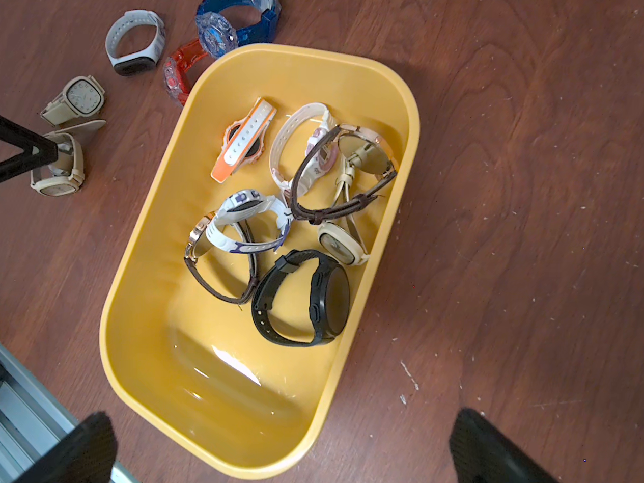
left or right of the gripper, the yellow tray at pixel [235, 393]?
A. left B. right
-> A
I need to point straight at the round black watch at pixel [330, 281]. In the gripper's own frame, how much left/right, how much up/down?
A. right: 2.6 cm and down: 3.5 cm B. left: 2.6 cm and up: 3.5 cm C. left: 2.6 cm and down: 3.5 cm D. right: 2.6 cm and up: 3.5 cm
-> A
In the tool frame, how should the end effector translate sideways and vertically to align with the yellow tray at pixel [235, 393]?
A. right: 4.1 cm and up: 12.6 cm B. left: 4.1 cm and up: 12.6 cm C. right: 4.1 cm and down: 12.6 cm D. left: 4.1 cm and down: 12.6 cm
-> D
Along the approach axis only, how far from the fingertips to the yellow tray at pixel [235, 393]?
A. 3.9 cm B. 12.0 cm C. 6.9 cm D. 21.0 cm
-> B
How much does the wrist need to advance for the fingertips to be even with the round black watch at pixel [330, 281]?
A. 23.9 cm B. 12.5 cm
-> B
